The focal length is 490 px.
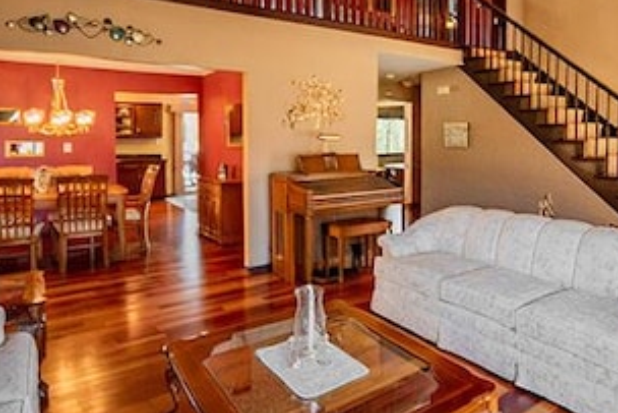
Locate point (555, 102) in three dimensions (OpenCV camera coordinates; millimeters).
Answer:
(3217, -1345, 5733)

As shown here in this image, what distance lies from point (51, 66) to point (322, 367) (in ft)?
21.7

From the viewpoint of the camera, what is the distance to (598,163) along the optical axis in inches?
194

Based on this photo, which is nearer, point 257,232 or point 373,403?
point 373,403

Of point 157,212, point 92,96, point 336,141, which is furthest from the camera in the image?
point 157,212

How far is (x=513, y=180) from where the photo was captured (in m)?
5.70

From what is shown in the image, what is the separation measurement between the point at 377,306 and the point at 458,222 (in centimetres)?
92

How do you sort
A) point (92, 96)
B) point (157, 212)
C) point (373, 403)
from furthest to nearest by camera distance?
point (157, 212)
point (92, 96)
point (373, 403)

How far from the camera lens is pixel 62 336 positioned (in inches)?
155

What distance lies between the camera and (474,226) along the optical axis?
3659mm

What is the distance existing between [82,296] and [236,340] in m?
2.75

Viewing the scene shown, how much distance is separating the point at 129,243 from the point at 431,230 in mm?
4217

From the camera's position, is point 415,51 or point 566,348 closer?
point 566,348

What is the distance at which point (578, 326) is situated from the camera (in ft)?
7.92

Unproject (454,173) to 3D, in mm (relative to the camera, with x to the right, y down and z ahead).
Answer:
(2083, -477, 6561)

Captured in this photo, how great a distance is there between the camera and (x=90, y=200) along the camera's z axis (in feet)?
18.3

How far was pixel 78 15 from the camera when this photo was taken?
13.6 feet

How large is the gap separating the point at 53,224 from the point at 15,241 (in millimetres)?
394

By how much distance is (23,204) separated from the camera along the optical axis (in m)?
5.27

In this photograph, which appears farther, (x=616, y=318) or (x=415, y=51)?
(x=415, y=51)

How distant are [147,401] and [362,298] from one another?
2.03 meters

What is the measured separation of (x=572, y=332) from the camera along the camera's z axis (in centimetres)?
243

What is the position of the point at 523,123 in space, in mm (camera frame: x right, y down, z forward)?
(2648, -1027, 5513)
